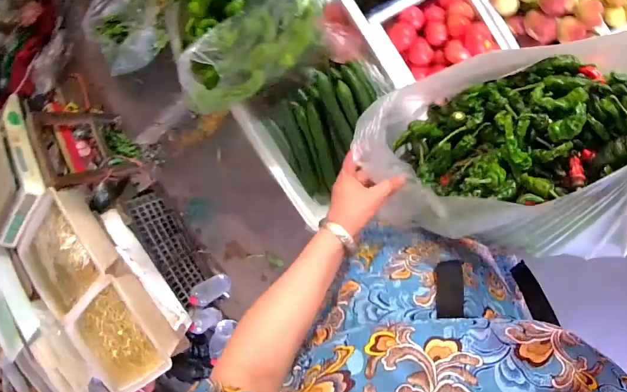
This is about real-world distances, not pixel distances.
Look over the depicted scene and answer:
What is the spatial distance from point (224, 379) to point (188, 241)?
109.7cm

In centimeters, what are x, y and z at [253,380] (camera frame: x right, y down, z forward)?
(-7.1, 18.6, 33.9)

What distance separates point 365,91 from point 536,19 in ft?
1.60

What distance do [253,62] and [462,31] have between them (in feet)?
1.73

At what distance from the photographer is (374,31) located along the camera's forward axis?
826 millimetres

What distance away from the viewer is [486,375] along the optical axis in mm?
192

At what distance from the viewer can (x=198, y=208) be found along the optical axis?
138.7 centimetres

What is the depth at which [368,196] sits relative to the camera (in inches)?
17.67

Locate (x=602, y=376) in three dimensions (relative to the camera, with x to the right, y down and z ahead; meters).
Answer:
(0.186, 0.128, 0.166)

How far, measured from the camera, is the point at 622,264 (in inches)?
36.59

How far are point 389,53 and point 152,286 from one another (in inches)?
35.79

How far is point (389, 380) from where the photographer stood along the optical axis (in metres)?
0.20

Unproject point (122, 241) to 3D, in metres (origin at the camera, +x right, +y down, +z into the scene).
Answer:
(-0.595, 0.135, 1.000)

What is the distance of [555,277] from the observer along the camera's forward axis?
101.1 cm

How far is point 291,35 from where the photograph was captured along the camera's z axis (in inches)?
28.92

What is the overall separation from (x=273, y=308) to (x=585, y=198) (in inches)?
12.99

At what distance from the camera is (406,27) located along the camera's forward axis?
0.83m
